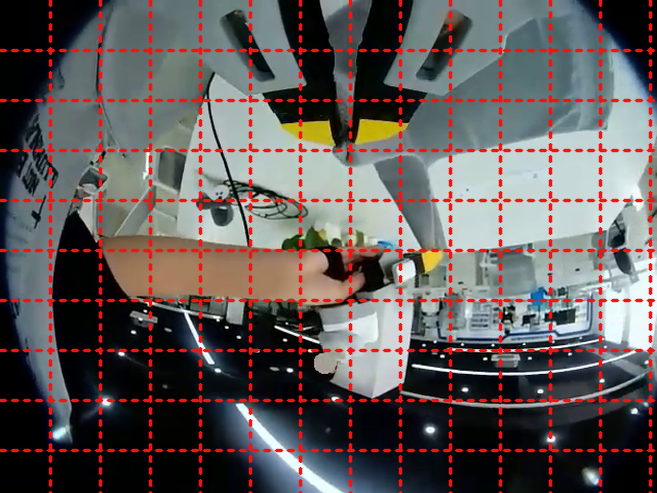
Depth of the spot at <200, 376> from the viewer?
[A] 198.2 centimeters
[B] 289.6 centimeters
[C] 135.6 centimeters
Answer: B
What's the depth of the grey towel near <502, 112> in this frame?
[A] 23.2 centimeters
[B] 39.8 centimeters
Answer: A
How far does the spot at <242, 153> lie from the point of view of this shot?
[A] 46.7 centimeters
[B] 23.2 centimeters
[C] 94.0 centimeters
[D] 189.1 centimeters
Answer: A
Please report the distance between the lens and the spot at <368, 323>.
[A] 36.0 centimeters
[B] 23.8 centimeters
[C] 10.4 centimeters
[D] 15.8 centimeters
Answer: B
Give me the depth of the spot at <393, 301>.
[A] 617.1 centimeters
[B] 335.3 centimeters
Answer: B
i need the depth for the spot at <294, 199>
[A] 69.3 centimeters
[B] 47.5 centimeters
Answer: A
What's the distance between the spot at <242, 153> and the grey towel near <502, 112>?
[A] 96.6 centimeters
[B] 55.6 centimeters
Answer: B
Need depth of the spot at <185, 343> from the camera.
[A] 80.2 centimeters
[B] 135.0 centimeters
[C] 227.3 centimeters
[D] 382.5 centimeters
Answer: D
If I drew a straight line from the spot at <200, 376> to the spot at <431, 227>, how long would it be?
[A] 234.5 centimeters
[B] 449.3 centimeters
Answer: B
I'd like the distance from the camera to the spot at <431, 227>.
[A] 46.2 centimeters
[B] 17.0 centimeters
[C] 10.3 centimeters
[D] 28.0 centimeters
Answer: D
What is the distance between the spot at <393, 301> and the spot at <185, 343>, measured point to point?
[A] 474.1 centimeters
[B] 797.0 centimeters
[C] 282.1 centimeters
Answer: A
